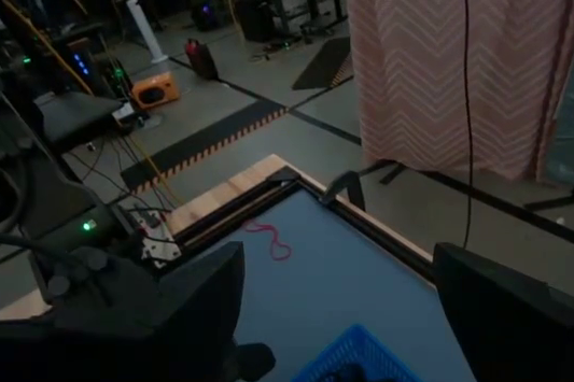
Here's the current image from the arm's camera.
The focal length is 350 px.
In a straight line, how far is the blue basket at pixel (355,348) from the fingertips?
approx. 15.0 inches
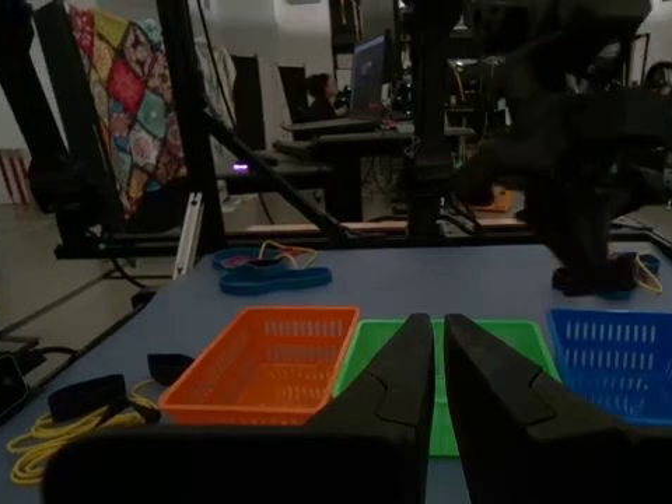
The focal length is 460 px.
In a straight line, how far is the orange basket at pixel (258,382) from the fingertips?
approx. 13.4 inches
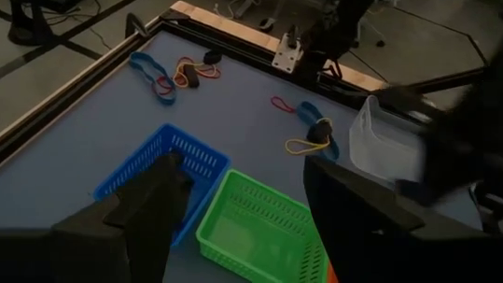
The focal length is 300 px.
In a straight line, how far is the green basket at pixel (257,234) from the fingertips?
approx. 13.2 inches
